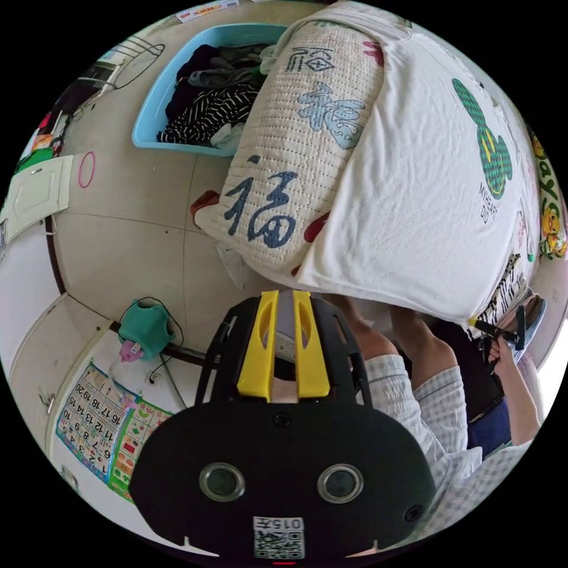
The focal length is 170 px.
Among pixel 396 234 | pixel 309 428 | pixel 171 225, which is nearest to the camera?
pixel 309 428

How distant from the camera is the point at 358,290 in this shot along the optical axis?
0.221 metres

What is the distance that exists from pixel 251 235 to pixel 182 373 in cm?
116.0

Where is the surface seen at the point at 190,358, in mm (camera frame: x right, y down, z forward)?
(-701, 500, 1035)

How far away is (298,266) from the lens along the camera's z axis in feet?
0.681

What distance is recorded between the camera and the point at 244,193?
16.8 cm

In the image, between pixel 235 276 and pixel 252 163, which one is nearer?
pixel 252 163

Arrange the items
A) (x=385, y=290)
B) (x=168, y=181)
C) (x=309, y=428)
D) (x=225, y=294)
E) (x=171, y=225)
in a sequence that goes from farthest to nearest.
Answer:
(x=225, y=294)
(x=171, y=225)
(x=168, y=181)
(x=385, y=290)
(x=309, y=428)

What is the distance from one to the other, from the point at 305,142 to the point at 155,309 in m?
1.126

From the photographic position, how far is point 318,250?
0.184 metres

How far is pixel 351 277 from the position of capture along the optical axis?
20.5 centimetres

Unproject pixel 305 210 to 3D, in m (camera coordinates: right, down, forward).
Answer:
(0.020, -0.085, 0.166)

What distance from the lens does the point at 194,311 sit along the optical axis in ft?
2.854

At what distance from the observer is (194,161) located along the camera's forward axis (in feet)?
1.555

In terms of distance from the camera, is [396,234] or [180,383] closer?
[396,234]

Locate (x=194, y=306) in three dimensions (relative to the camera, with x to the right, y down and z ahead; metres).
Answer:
(-0.519, 0.089, 0.848)

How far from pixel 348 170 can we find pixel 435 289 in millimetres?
254

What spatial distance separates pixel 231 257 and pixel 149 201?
1.580ft

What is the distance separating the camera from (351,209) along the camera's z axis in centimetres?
16.1

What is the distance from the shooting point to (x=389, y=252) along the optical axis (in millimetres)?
187

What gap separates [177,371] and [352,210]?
1265 mm

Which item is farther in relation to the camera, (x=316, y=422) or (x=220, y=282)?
(x=220, y=282)

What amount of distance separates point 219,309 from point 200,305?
4.38 inches
